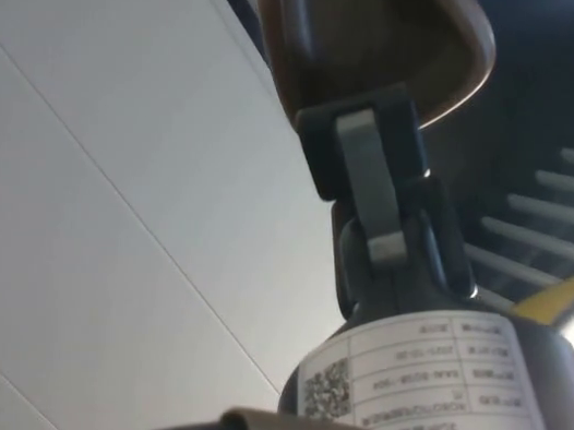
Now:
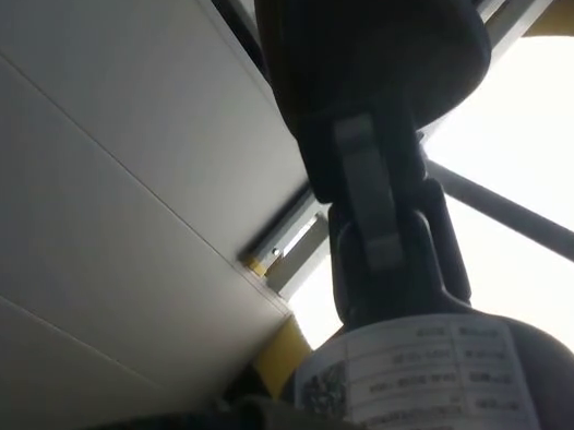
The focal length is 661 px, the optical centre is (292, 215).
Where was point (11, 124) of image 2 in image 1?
[166, 318]
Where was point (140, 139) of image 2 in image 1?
[282, 345]
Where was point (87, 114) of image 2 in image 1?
[236, 315]
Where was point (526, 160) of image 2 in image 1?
out of view
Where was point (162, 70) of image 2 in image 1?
[311, 280]
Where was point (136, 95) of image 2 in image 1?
[284, 302]
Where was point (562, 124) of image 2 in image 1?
out of view
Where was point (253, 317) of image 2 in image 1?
out of view
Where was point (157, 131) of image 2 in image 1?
[300, 339]
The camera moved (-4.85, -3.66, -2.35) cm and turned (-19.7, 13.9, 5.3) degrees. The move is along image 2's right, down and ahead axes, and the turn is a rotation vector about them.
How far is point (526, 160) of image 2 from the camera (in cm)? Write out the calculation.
Same point in image 1: out of view, so can't triangulate
Depth by eye ≈ 227.9 cm
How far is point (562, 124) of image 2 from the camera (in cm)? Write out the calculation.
Same point in image 1: out of view, so can't triangulate
Depth by eye ≈ 226.4 cm
